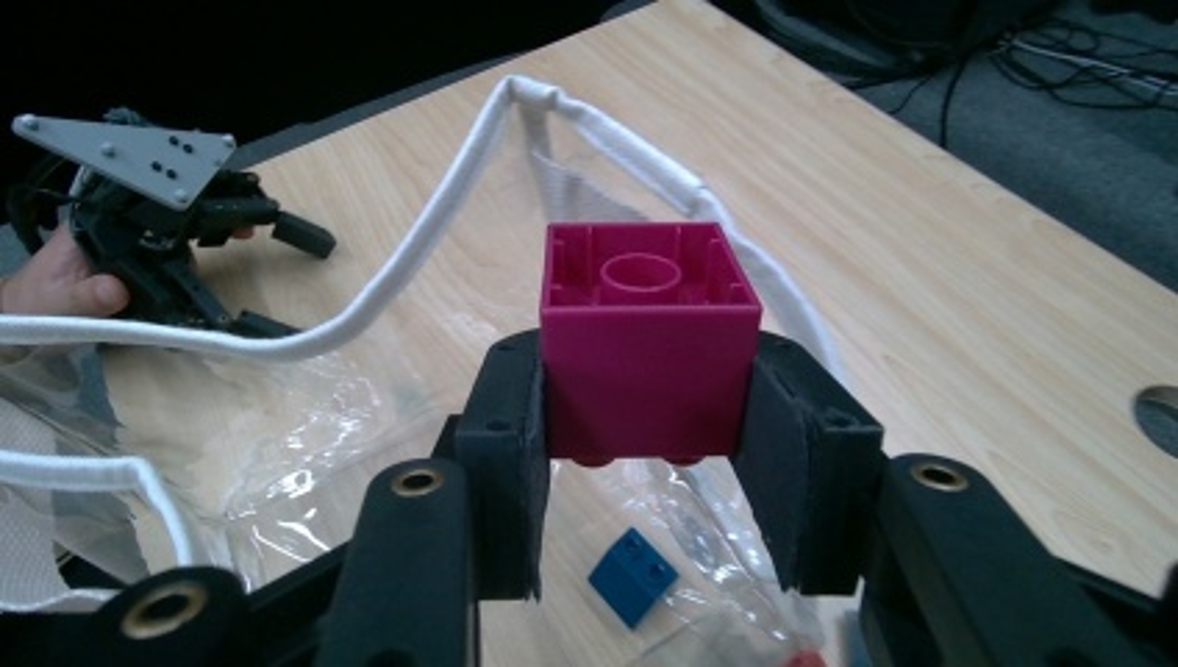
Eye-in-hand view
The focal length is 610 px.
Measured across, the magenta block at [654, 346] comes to three centimetres.
